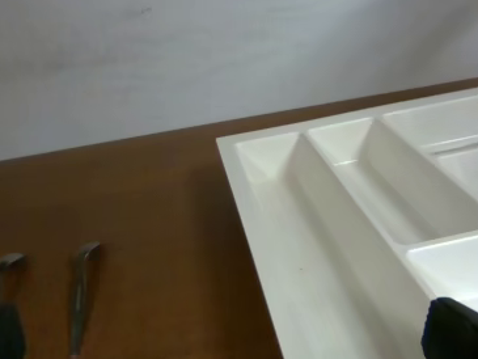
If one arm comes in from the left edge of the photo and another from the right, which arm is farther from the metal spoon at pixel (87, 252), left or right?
right

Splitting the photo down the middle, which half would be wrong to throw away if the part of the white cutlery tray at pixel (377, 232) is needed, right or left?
right

